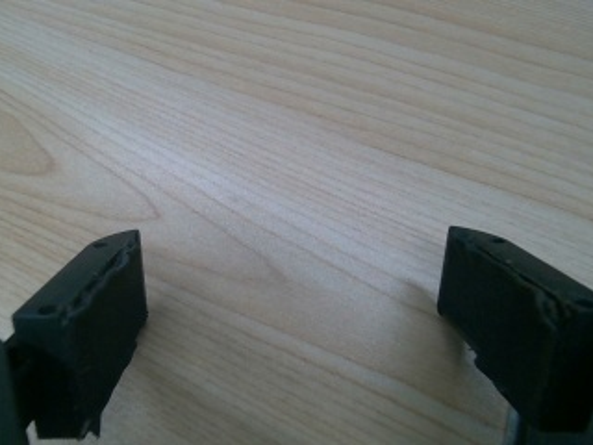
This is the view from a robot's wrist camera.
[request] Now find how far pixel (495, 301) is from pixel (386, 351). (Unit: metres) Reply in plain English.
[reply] In the real scene, pixel (386, 351) and pixel (495, 301) are separated by 0.034 metres, point to point.
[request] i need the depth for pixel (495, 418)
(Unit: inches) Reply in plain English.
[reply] From the viewpoint of this photo, pixel (495, 418) is 3.8 inches away.
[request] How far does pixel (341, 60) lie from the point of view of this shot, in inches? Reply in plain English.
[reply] Pixel (341, 60) sits 6.1 inches from the camera.
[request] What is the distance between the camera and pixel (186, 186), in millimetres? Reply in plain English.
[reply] The z-distance from the camera to pixel (186, 186) is 120 millimetres.
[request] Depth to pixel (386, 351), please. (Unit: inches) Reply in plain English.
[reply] Along the camera's viewing axis, pixel (386, 351) is 4.0 inches out.
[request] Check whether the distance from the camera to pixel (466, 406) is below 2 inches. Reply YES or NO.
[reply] NO
